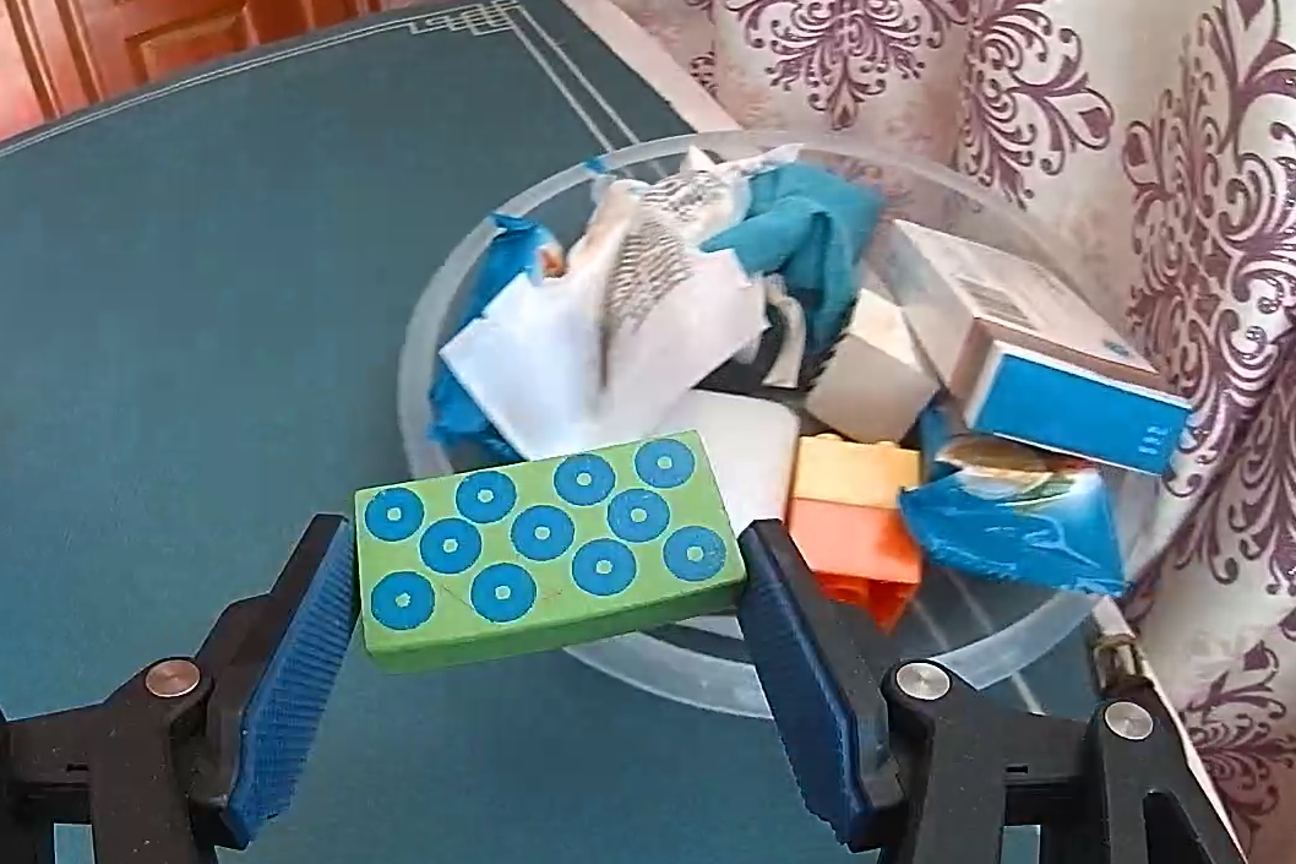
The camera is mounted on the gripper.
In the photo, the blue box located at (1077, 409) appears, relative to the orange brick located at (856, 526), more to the right.
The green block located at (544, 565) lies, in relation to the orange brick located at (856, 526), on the left side of it in the image.
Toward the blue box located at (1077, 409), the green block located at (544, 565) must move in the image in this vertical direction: up.
